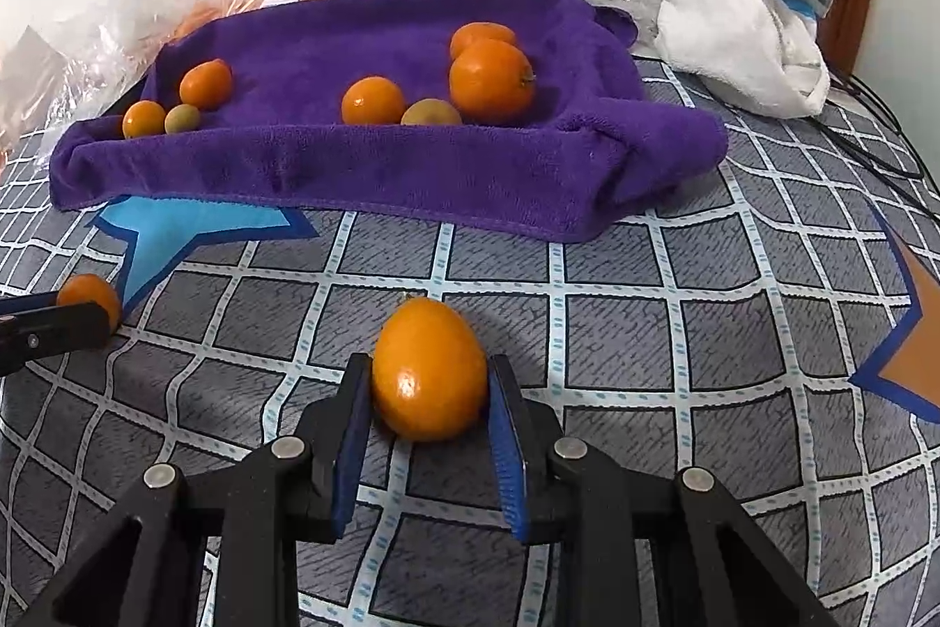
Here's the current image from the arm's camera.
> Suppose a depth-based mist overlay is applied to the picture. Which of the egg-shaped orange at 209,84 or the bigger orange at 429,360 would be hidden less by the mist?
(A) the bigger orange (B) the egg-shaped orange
(A)
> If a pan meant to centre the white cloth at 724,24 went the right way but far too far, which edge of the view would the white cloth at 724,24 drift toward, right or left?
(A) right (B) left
(B)
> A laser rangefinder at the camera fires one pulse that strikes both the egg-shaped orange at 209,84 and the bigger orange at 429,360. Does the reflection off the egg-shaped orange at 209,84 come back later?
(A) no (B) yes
(B)
